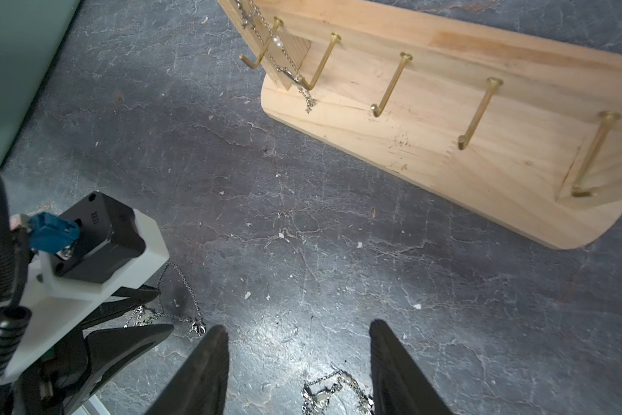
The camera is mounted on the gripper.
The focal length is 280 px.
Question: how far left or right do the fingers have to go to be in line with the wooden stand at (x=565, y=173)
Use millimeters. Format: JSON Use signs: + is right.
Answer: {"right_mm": 164}

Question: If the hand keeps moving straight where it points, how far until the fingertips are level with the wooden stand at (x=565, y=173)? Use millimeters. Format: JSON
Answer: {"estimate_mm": 95}

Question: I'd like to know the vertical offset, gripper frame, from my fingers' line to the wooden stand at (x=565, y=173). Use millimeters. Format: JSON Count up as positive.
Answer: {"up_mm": 21}

